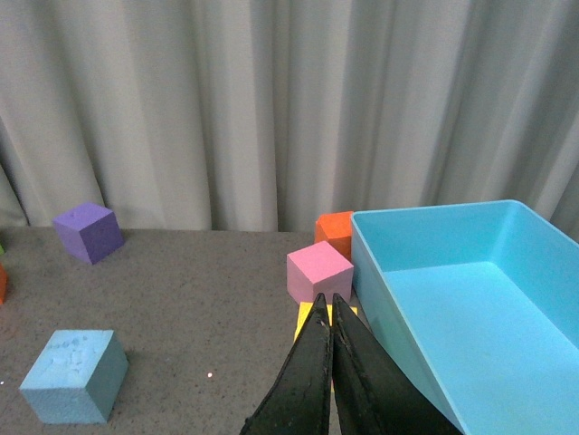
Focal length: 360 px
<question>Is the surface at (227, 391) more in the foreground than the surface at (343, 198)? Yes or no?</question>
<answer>yes</answer>
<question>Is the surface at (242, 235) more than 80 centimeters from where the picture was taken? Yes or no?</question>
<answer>no</answer>
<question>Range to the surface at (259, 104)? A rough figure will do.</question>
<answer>50 centimeters</answer>
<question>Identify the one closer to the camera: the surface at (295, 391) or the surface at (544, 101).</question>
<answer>the surface at (295, 391)</answer>
